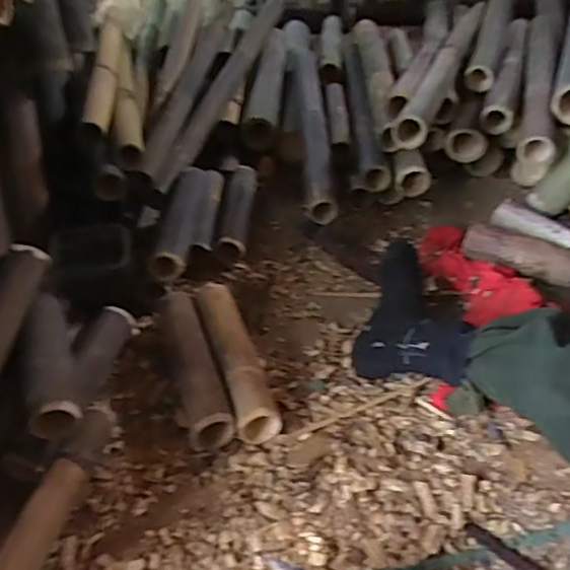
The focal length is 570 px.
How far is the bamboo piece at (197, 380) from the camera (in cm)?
80.2
